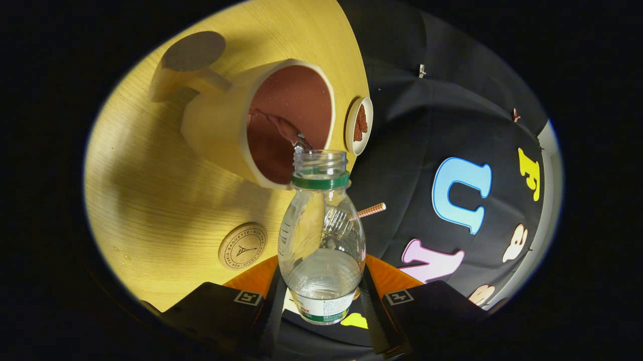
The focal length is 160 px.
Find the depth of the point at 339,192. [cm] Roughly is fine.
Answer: Roughly 9 cm.
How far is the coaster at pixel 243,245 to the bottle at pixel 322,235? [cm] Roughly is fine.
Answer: Roughly 18 cm.
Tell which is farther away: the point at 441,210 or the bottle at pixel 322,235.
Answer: The point at 441,210.
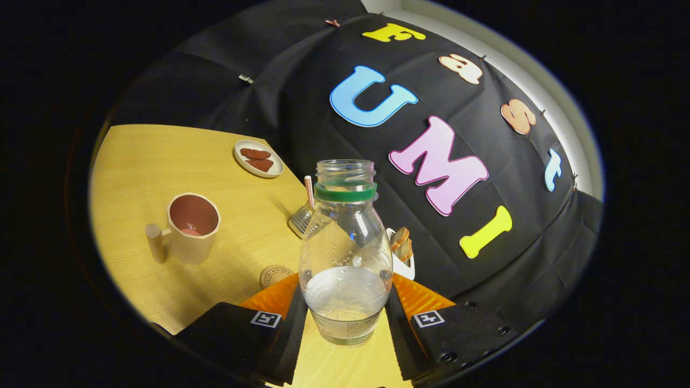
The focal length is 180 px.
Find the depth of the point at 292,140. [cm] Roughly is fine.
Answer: Roughly 70 cm.
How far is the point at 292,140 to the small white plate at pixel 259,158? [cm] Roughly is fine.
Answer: Roughly 20 cm.
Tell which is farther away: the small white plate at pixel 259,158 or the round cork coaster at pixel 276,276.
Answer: The small white plate.
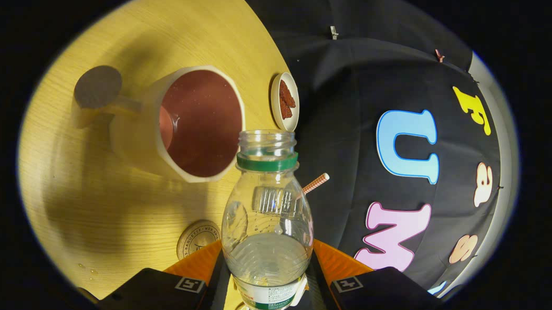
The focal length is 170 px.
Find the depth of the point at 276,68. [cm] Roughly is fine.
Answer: Roughly 51 cm.
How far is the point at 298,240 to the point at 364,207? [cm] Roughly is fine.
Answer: Roughly 54 cm.
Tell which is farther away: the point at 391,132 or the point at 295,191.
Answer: The point at 391,132.
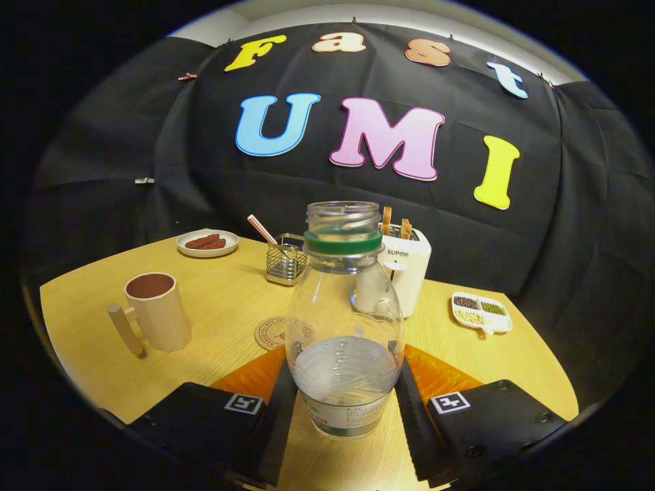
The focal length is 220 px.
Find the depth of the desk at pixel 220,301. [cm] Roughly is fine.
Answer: Roughly 36 cm.
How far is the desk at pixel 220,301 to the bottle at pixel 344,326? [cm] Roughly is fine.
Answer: Roughly 35 cm.
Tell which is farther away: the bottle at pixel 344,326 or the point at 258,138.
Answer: The point at 258,138.
